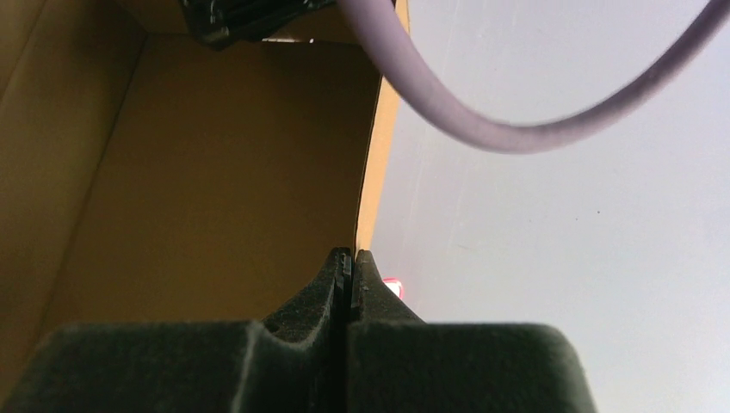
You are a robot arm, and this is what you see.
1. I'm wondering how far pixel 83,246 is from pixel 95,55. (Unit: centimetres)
10.7 centimetres
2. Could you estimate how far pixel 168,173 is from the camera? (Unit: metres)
0.213 metres
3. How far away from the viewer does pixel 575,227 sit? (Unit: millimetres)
520 millimetres
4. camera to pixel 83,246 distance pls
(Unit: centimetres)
20.7 centimetres
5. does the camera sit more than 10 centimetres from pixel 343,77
yes
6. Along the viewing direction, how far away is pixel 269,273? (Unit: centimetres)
19.3 centimetres
